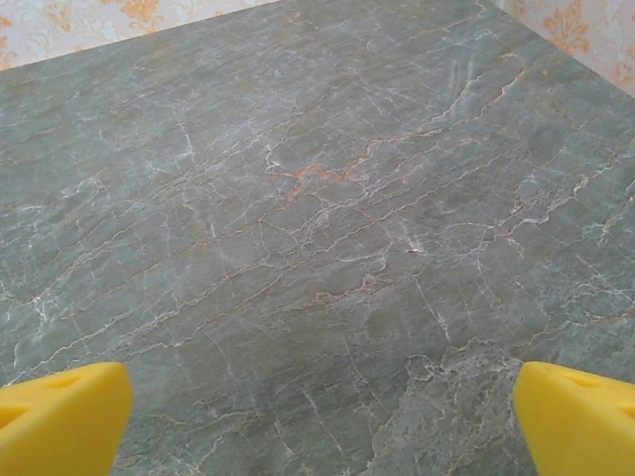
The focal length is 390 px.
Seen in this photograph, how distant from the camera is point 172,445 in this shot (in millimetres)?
146

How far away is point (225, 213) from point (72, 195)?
0.11m

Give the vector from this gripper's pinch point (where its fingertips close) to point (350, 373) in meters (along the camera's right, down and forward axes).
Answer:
(0.011, 0.020, 0.061)

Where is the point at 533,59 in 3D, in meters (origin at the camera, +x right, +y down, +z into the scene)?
(0.151, -0.125, 0.275)

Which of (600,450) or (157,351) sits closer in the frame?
(600,450)

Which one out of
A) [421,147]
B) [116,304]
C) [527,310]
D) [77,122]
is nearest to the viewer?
[527,310]

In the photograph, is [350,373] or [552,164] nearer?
[350,373]

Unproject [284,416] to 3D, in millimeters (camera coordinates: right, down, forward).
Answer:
(-14, 70, 147)

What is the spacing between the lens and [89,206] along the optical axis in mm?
235

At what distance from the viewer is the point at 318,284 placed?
0.18 m

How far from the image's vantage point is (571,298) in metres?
0.16

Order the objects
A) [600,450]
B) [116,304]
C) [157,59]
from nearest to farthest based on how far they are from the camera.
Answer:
[600,450], [116,304], [157,59]

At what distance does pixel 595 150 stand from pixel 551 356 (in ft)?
0.43

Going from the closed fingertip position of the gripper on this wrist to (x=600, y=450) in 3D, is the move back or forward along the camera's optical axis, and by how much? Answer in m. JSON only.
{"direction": "back", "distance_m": 0.027}

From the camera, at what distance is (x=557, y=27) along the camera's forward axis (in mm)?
348

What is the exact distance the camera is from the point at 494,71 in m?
0.27

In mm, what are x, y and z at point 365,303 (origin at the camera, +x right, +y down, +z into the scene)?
(20, 31, 173)

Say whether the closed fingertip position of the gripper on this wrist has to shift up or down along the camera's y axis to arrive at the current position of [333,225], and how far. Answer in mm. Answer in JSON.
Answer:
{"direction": "up", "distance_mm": 40}

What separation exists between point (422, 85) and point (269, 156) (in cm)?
12.1

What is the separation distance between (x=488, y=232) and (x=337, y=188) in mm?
82

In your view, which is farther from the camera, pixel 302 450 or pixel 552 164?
pixel 552 164

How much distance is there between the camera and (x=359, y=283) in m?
0.18

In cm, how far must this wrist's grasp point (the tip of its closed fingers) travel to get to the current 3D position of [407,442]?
6.6

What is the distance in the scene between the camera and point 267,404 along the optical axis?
151mm

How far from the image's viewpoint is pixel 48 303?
7.62 inches

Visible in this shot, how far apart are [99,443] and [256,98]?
0.823ft
